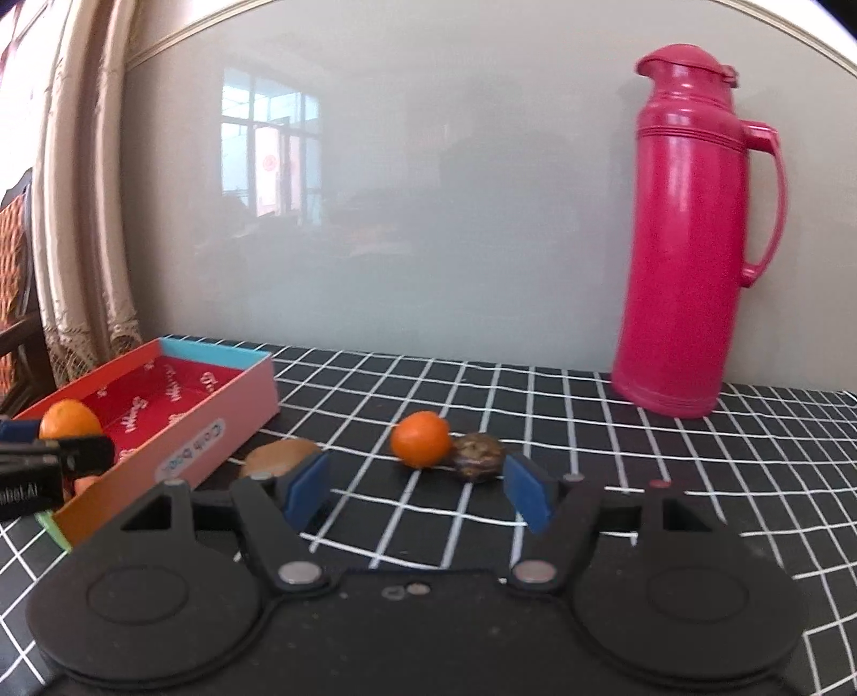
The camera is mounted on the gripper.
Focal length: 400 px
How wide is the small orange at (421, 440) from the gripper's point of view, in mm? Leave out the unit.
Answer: 43
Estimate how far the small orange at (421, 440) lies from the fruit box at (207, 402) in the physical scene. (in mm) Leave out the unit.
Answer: 159
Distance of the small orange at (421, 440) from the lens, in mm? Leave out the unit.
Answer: 277
